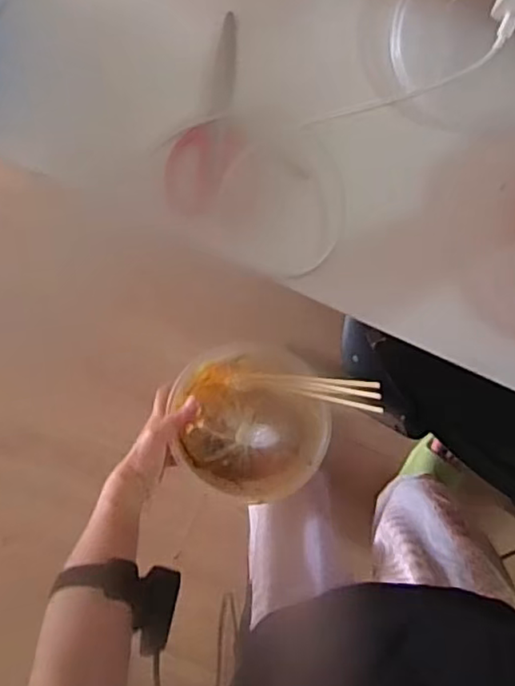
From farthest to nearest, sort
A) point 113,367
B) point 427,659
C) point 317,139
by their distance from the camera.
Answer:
point 113,367, point 317,139, point 427,659

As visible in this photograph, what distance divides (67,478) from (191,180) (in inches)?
41.21

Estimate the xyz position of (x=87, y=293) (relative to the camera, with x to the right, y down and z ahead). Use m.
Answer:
(-0.389, -0.113, 1.423)

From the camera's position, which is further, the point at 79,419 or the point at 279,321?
the point at 79,419

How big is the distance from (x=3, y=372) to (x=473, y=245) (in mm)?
1172

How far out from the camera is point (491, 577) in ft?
2.42

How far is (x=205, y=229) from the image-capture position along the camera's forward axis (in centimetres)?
60.7

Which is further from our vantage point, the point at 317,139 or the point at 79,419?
the point at 79,419

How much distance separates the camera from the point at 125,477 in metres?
0.60

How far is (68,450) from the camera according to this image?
57.03 inches

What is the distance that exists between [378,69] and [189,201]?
8.57 inches

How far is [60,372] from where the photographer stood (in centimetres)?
144.5

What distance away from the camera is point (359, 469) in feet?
4.61

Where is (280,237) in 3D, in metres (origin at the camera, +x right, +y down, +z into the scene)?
(0.022, -0.101, 0.599)

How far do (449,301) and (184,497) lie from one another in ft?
2.84

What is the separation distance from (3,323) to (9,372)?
0.12 meters

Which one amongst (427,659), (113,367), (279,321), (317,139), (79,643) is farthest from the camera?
(113,367)

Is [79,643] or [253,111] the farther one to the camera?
[253,111]

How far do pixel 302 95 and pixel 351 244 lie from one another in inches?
5.80

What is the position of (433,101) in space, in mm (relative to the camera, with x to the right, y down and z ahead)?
(164, -225, 580)

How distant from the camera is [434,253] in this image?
61.8 cm

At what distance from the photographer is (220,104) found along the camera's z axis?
0.59 metres

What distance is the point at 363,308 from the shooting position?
61.7 centimetres
